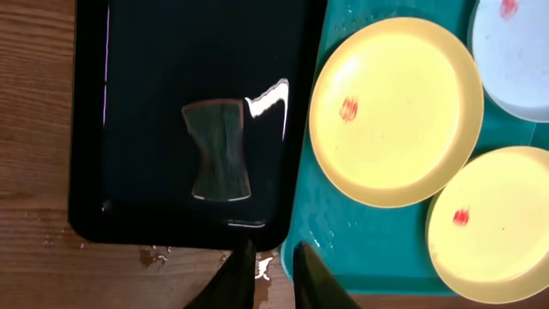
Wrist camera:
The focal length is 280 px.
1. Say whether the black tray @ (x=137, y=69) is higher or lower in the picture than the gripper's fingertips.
The black tray @ (x=137, y=69) is higher in the picture.
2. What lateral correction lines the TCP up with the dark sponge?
Approximately 0.051 meters left.
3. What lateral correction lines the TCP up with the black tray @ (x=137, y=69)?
Approximately 0.123 meters left.
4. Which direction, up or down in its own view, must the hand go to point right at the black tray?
Up from the camera's view.
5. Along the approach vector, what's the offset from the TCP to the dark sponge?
About 0.154 meters, forward only.
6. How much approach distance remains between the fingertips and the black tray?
Something like 0.185 meters.
